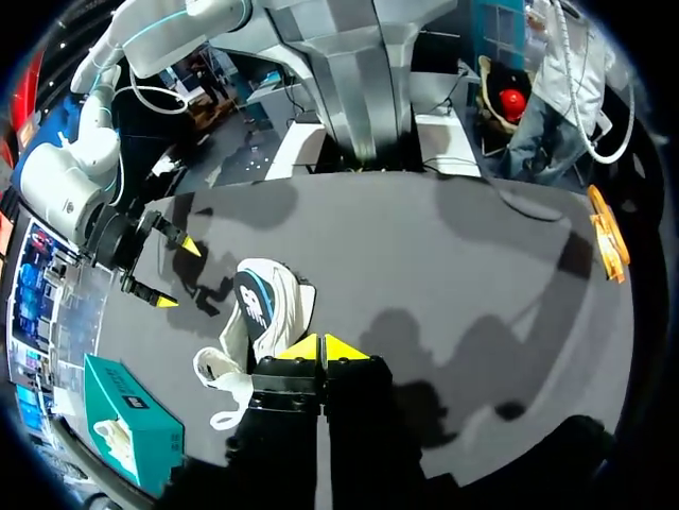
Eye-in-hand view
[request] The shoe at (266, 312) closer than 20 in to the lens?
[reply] Yes.
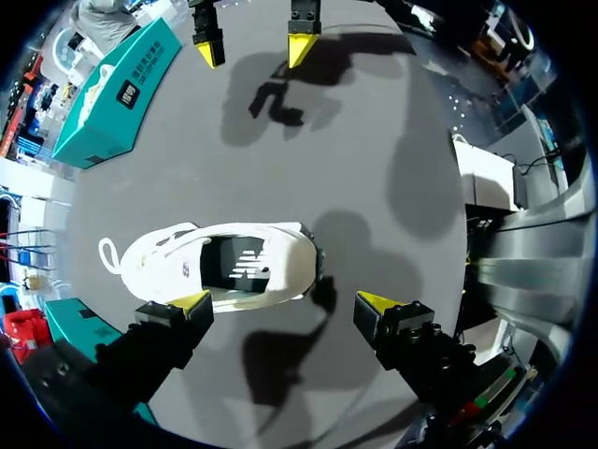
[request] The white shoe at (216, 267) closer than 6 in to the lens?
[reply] No.
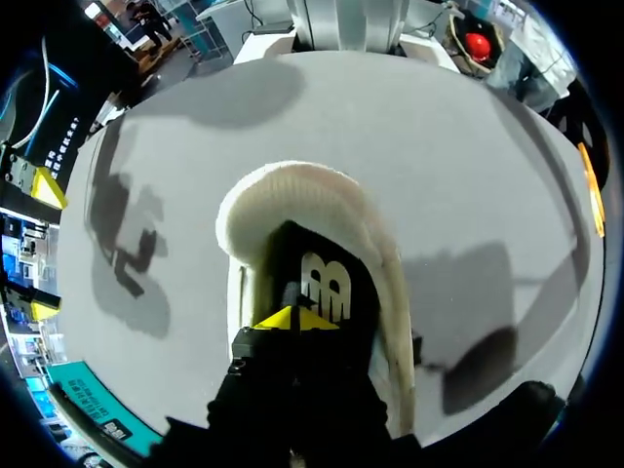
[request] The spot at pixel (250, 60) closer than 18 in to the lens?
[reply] Yes.
